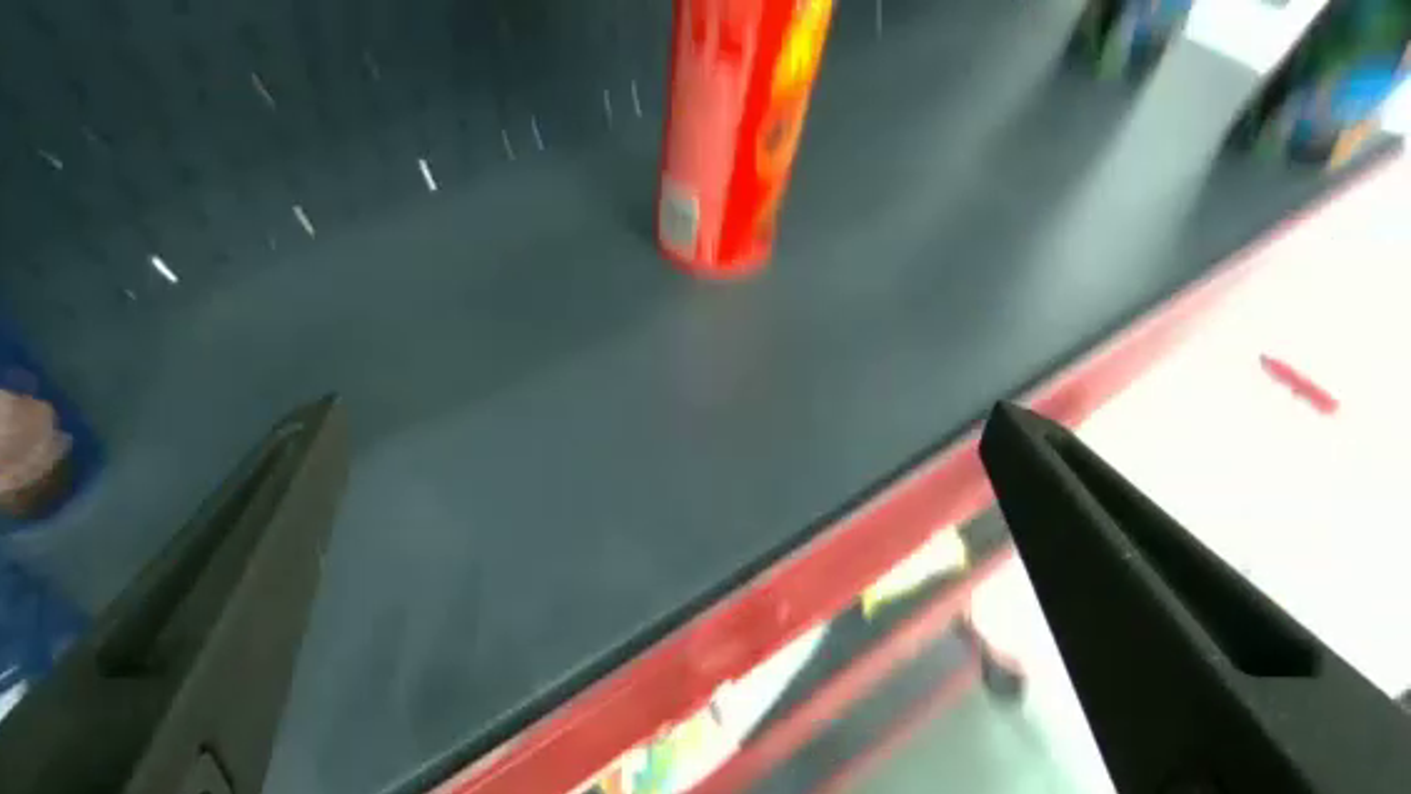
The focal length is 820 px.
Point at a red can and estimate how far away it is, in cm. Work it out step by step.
Pixel: (737, 126)
Edges: (666, 129), (797, 142)
Size in the image = √((797 − 666)² + (142 − 129)²) = 132 px
Real size ≈ 6.4 cm
Distance from the camera = focal length × real size ÷ size in the image = 820 × 6.4 ÷ 132 = 39.8 cm
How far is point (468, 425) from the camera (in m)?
0.38
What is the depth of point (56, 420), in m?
0.32
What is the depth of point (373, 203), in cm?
46.3
